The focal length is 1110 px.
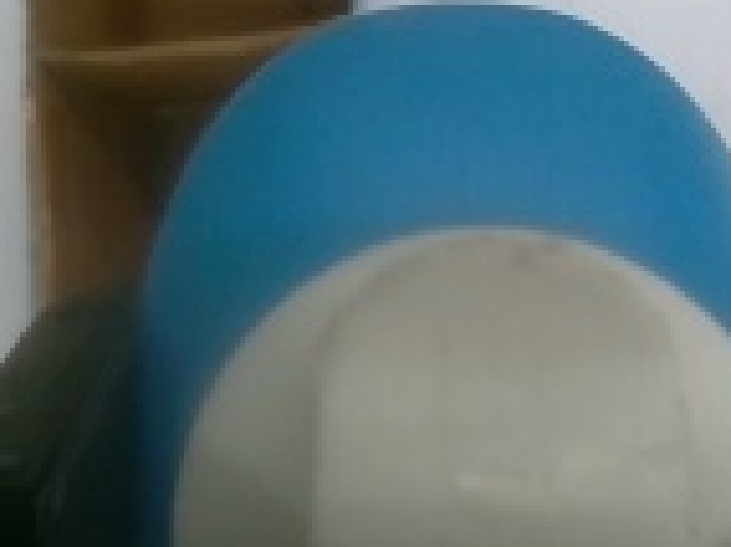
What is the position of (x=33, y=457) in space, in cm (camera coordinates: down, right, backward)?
(1.2, -2.2, -7.4)

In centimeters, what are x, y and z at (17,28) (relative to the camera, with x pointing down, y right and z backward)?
(-11.3, -16.0, -50.7)

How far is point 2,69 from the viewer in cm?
50.7

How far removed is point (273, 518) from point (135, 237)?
36.1cm

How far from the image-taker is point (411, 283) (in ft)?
0.243

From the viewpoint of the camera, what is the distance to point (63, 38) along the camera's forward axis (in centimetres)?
35.1

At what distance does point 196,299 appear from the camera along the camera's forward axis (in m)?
0.088

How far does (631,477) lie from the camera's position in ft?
0.216

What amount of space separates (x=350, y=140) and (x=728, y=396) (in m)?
0.034

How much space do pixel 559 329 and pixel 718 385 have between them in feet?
0.034

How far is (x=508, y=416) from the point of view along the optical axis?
6.7 centimetres

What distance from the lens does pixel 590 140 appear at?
0.087m

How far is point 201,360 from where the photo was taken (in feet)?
0.280

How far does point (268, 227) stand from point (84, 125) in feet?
0.966

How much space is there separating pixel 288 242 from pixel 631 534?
33mm

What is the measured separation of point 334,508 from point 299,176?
0.030 meters

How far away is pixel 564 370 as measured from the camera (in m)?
0.069

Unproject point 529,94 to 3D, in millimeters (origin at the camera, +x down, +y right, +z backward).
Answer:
(-14, 13, -89)
